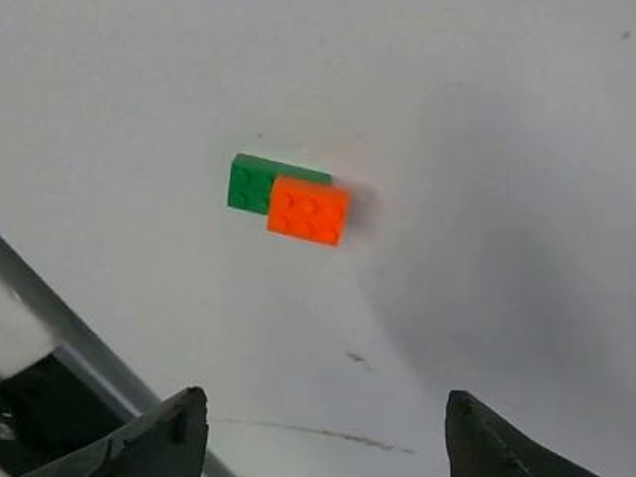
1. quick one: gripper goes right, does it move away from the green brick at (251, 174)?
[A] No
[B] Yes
B
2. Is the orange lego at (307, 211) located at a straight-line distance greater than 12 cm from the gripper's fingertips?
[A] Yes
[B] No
B
